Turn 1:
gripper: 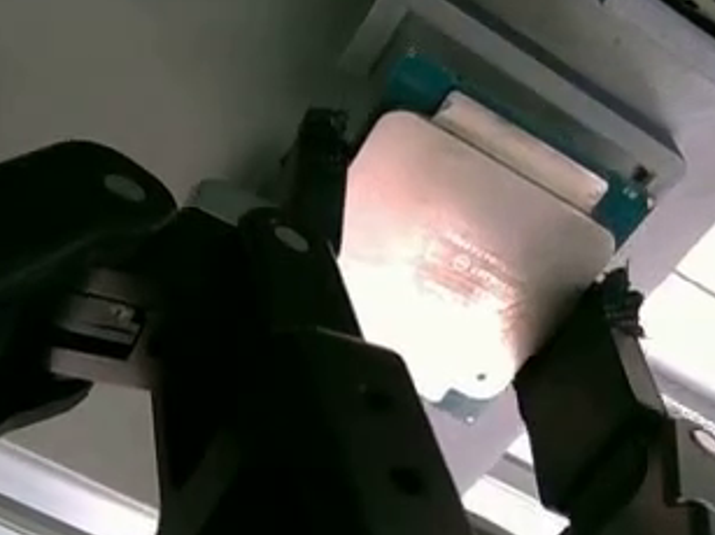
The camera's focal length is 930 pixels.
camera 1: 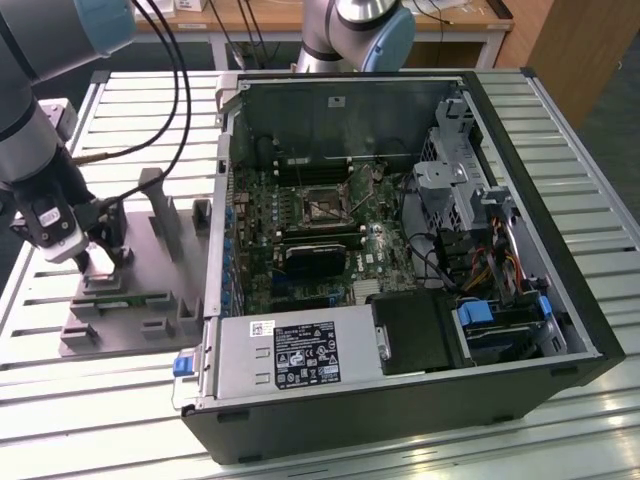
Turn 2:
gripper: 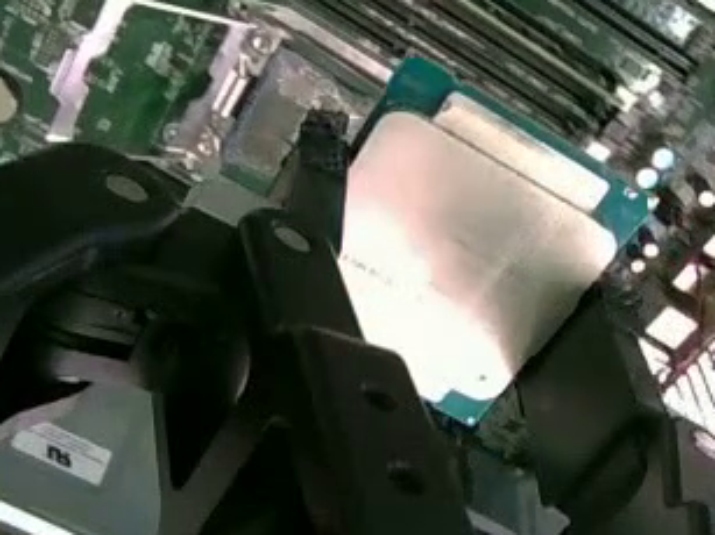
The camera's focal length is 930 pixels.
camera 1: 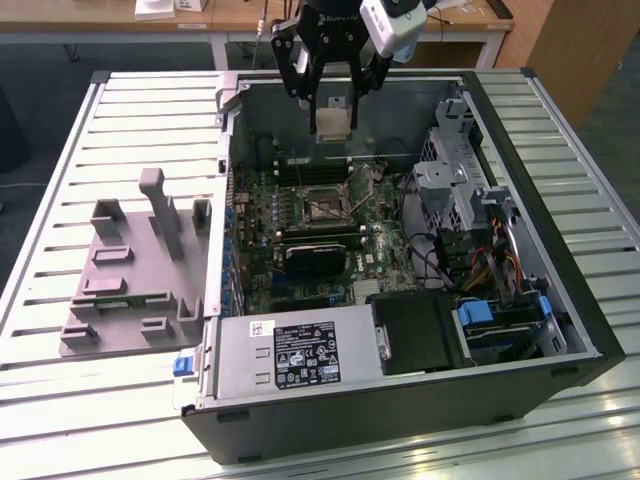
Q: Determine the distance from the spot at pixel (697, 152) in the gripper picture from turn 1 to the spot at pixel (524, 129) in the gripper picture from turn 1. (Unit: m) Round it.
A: 0.04 m
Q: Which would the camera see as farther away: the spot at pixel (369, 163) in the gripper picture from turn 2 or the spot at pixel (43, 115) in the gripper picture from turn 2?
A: the spot at pixel (43, 115) in the gripper picture from turn 2
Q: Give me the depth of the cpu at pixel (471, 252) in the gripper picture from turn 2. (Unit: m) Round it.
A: 0.14 m
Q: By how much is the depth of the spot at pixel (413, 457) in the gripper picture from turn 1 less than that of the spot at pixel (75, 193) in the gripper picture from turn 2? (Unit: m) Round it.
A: 0.02 m
